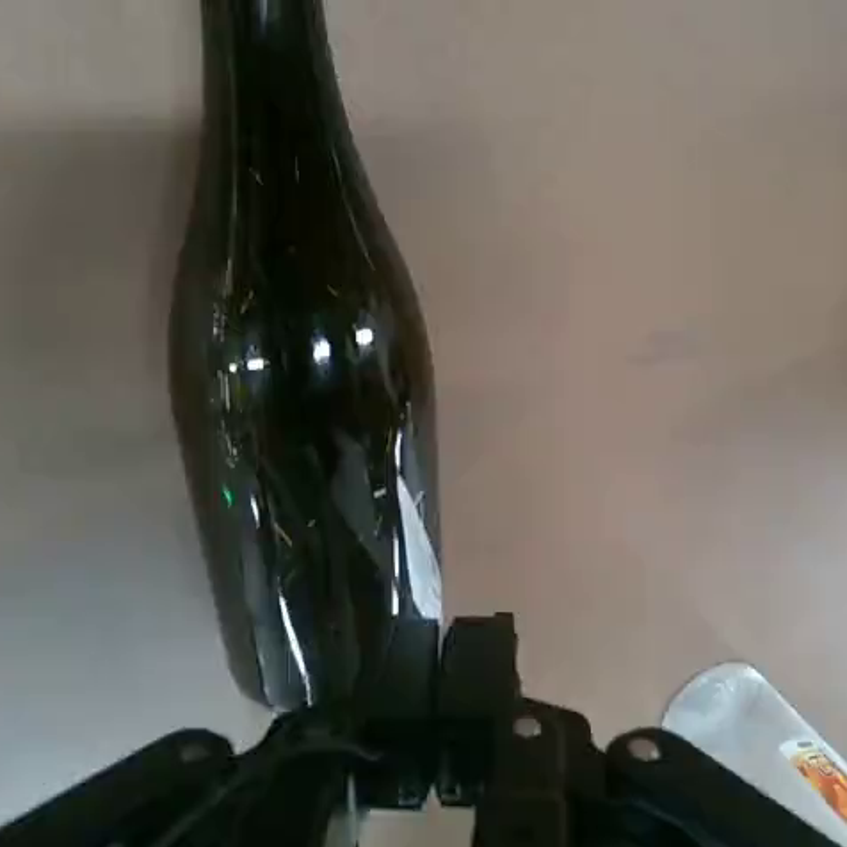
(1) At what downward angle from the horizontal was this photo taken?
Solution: 57 degrees
